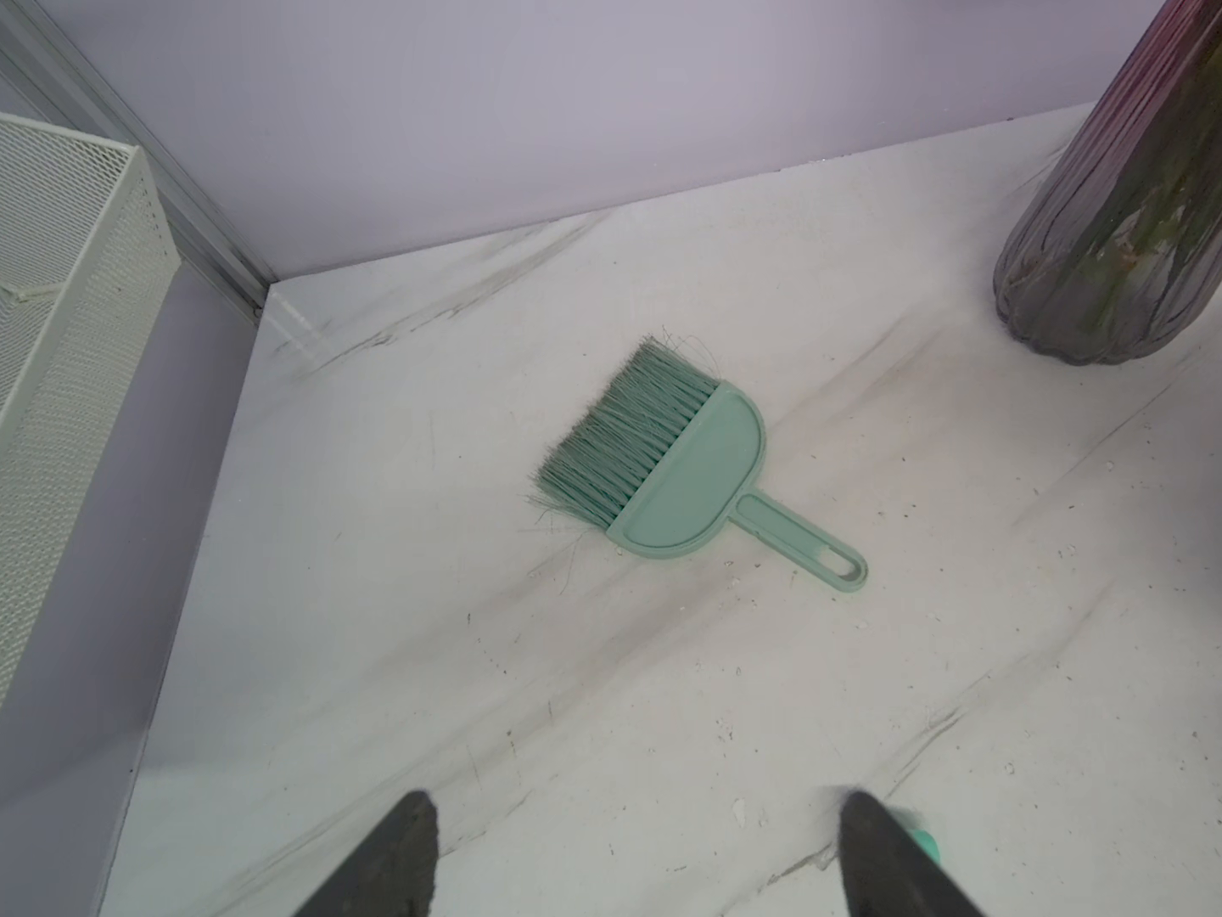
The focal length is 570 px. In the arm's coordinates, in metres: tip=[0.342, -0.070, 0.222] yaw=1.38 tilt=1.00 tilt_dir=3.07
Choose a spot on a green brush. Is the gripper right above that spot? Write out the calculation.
Green brush: pixel (690, 477)
Where the gripper would land: (723, 841)
Offset right in the image: about -0.006 m
Offset up in the image: about 0.180 m
Image right, in the arm's axes = (cos(yaw), sin(yaw)) = (cos(1.38), sin(1.38)) = (0.190, 0.982)
Image up, in the arm's axes = (-sin(yaw), cos(yaw)) = (-0.982, 0.190)
Move = offset right * image right + offset up * image up = -0.006 * (0.190, 0.982) + 0.180 * (-0.982, 0.190) = (-0.178, 0.028) m
Goal = tip + move = (0.342, -0.070) + (-0.178, 0.028) = (0.164, -0.042) m
Length of the move = sqrt((-0.178)^2 + 0.028^2) = 0.180 m
Lined up (within 0.02 m)? 0.180 >= 0.02, so no
